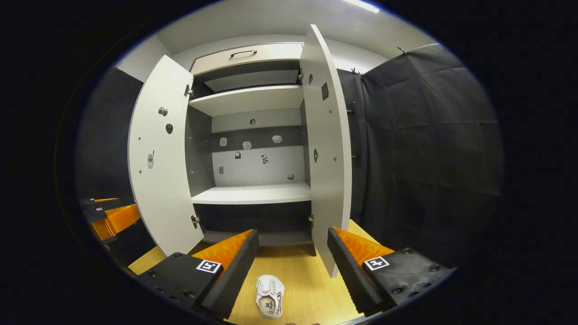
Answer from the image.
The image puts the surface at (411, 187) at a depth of 62 centimeters.
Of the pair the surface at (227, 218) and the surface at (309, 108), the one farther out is the surface at (227, 218).
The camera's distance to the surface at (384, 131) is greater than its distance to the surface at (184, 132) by 38 centimeters.
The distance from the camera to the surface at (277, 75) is 59 centimeters.
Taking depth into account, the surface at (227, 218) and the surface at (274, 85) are 87 centimeters apart.
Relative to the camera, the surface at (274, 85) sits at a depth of 69 centimeters.
